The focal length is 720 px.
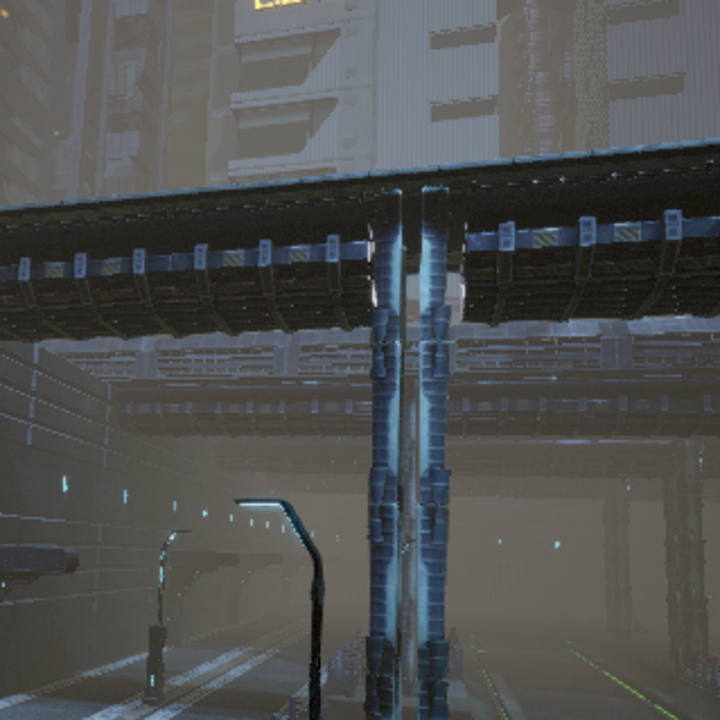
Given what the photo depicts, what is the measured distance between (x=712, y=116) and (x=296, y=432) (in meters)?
42.8

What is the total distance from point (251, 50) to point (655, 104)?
31.5m

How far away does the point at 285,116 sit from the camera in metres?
62.4

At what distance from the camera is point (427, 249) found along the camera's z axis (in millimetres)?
14284

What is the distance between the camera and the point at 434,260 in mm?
14239

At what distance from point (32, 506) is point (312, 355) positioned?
1220cm

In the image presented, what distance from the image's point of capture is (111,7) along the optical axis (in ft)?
197

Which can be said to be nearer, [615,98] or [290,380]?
[290,380]

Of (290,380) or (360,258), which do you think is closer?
(360,258)

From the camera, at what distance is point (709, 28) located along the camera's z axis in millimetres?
59816

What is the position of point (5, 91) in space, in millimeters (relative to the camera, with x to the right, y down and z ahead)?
(-24527, -18274, 48633)

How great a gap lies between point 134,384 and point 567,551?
65.1 meters

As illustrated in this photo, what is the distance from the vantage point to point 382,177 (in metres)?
14.3

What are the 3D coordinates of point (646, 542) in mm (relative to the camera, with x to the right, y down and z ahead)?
(29981, 20345, 82802)

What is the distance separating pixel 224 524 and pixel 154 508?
42.6ft

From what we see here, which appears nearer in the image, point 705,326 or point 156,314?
point 156,314

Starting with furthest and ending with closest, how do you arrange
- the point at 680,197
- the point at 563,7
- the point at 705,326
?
the point at 563,7
the point at 705,326
the point at 680,197

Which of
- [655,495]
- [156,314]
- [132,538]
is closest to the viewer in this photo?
[156,314]

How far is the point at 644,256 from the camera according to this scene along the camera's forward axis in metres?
14.2

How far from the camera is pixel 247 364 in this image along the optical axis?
29252mm

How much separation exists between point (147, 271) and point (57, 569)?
9151 millimetres

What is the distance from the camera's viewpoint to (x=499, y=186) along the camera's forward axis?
14314 mm

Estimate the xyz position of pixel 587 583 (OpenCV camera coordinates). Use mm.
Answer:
(24073, 24894, 82003)
